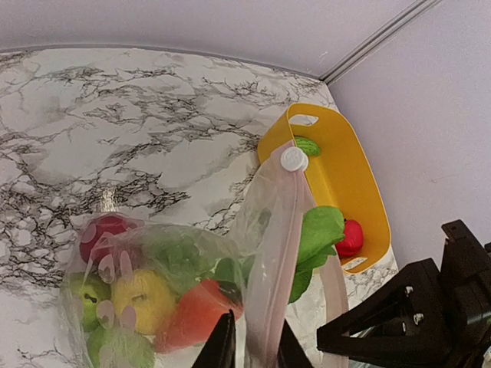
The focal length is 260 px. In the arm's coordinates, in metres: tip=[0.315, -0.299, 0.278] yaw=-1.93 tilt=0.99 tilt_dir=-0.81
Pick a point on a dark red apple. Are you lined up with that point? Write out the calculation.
Dark red apple: at (347, 248)
Spot straight below the gripper: (142, 301)
Offset right in the image ~ 0.358 m
Offset up in the image ~ 0.095 m
Image right, in the arm's axes = (cos(yaw), sin(yaw)) = (cos(-1.93), sin(-1.93)) = (-0.352, -0.936)
Image up, in the arm's axes = (-sin(yaw), cos(yaw)) = (0.936, -0.352)
Move = offset right * image right + offset up * image up = 0.358 * (-0.352, -0.936) + 0.095 * (0.936, -0.352) = (-0.037, -0.369) m
New position = tip + move = (0.315, -0.299) + (-0.037, -0.369) = (0.278, -0.668) m
Distance to move = sqrt((-0.037)**2 + (-0.369)**2) = 0.371 m
Lined up (within 0.02 m)? 0.371 >= 0.02, so no
